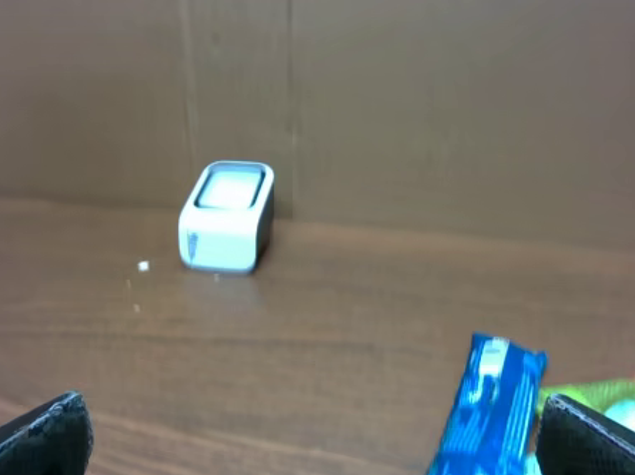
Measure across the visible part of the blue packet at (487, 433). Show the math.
True size ≈ 4.7 cm
Edge pixels: (449, 419), (526, 448)
Apparent size = √((526 − 449)² + (448 − 419)²) = 82 px
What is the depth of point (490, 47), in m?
0.507
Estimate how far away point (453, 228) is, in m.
0.599
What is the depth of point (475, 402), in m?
0.307
